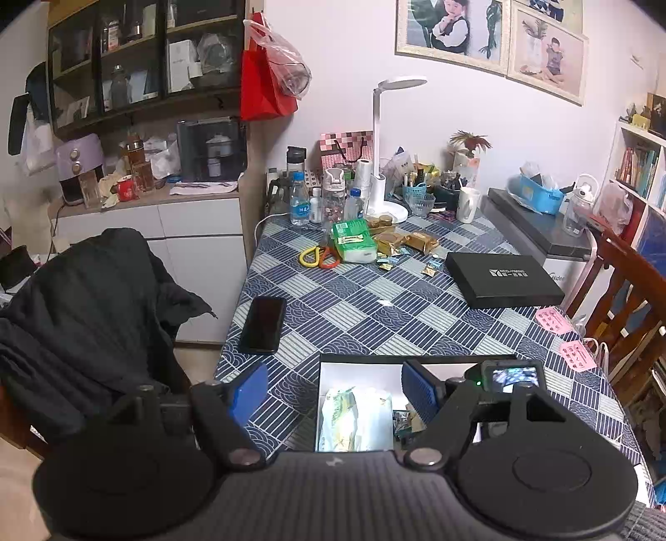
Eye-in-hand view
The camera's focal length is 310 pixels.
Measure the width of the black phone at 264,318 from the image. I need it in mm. Somewhere near 85 mm.
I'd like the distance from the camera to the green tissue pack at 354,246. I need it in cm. The depth is 83 cm.
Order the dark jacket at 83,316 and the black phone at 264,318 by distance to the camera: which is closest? The dark jacket, I think.
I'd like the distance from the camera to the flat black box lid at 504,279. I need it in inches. It's roughly 30 in from the lens.
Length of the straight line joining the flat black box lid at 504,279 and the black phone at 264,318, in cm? Roughly 64 cm in a straight line.
